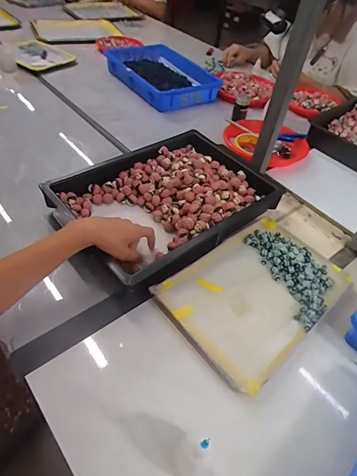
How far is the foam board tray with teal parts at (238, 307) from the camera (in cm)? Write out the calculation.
Opposite edges: (296, 237), (196, 350)
Actual size: about 25.0 cm
Apparent size = sqrt((296 - 196)^2 + (350 - 237)^2) = 151 px
Focal length: about 320 px
Distance = focal length * actual size / apparent size = 320 * 25.0 / 151 = 53.0 cm
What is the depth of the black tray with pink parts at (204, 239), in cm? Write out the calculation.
Opposite edges: (59, 225), (244, 161)
Actual size: about 38.1 cm
Apparent size = sqrt((244 - 59)^2 + (225 - 161)^2) = 196 px
Distance = focal length * actual size / apparent size = 320 * 38.1 / 196 = 62.2 cm
